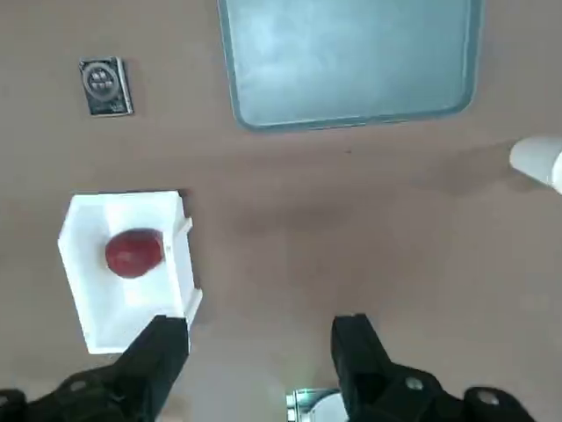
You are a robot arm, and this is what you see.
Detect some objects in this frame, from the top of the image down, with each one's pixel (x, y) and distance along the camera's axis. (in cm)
blue tray: [291, 64]; 48.0 cm
black silver square box: [104, 80]; 46.6 cm
white plastic container: [539, 158]; 46.1 cm
red fruit: [132, 253]; 50.6 cm
white plastic container: [112, 310]; 56.7 cm

